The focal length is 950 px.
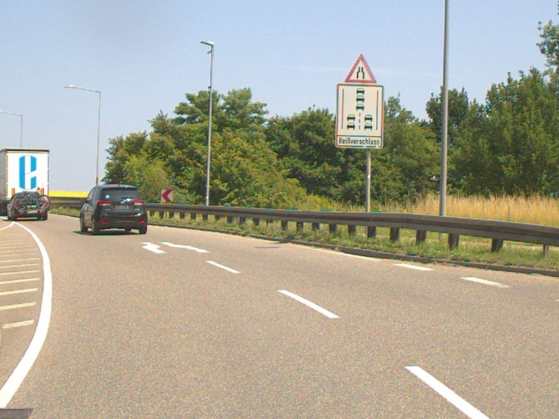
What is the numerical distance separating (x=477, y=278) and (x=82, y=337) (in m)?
7.11

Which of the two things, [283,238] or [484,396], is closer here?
[484,396]

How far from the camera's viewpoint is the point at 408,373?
770 centimetres

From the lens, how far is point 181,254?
21036mm

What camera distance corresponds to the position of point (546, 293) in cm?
1275

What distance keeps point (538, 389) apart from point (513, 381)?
29 centimetres

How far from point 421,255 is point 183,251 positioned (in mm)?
6234

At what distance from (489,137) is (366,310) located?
6089cm

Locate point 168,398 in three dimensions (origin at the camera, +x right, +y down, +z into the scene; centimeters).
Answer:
(-79, 128, 682)

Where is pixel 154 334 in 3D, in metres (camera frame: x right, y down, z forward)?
(-1.27, 1.22, 9.80)

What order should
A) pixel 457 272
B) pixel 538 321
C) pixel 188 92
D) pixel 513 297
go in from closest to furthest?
pixel 538 321 → pixel 513 297 → pixel 457 272 → pixel 188 92

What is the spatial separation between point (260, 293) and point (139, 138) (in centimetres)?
5560

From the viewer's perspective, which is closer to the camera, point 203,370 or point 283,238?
point 203,370

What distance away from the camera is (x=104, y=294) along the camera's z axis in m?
13.5

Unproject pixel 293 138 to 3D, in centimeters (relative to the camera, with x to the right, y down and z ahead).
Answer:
(100, -485, 6801)

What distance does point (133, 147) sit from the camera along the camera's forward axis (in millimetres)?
67904

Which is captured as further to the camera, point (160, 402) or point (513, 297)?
point (513, 297)

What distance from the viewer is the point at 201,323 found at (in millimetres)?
10482

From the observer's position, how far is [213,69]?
46296 mm

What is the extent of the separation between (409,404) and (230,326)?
156 inches

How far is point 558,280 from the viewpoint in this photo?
14272mm

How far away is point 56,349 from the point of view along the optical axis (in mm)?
8937

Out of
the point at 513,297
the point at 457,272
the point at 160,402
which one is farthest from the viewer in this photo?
the point at 457,272
